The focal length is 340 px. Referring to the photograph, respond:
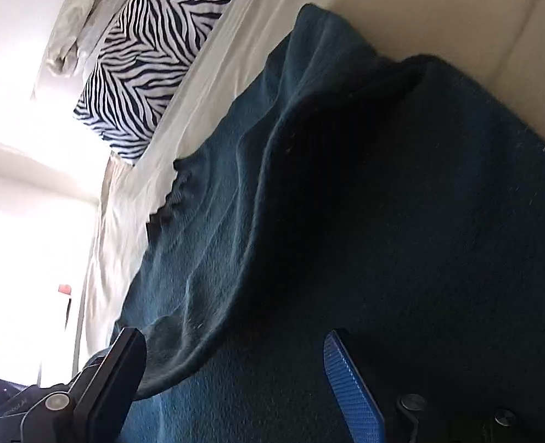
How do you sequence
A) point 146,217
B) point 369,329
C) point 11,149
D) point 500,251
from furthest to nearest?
point 11,149
point 146,217
point 369,329
point 500,251

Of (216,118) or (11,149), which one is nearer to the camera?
(216,118)

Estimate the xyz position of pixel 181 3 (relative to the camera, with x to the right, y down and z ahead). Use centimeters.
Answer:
(-18.3, -48.5, 61.6)

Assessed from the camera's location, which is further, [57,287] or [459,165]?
[57,287]

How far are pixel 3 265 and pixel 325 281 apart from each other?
2.658m

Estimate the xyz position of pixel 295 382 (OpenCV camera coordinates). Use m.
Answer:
(0.012, 0.075, 0.147)

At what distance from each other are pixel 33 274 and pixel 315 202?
2601 mm

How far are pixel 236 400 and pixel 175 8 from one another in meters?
0.759

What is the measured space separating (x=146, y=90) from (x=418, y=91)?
743 millimetres

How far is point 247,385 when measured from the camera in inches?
6.78

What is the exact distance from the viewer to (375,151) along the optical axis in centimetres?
15.1

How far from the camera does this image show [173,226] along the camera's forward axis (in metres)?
0.364

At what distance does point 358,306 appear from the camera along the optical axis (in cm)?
13.5

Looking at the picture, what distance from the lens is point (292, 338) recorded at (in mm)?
159

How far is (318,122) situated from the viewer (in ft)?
0.506

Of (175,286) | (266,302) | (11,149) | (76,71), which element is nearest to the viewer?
(266,302)

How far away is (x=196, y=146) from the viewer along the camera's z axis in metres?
0.398

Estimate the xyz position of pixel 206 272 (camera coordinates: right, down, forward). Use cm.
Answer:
(-5.1, 3.9, 25.6)

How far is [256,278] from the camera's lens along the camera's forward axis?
17.7 cm

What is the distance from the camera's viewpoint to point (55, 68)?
2.755 ft

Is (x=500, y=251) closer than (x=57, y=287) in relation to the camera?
Yes

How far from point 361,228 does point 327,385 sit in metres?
0.070

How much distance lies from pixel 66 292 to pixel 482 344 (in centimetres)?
271.6
